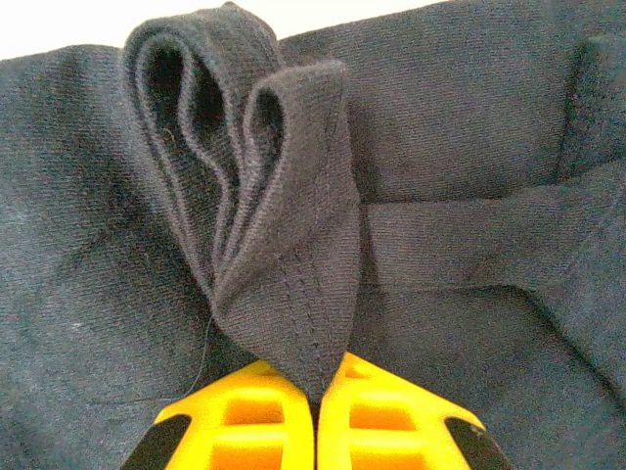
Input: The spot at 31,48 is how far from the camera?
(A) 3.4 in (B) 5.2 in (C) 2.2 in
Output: (A) 3.4 in
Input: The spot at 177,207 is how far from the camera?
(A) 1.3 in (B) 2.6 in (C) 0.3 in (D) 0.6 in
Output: (B) 2.6 in
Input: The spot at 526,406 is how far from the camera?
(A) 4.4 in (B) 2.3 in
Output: (A) 4.4 in
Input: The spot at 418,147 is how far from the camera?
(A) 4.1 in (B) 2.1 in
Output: (A) 4.1 in
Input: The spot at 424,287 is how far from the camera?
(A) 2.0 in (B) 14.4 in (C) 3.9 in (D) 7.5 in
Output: (C) 3.9 in
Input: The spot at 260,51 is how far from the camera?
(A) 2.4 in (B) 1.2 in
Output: (A) 2.4 in
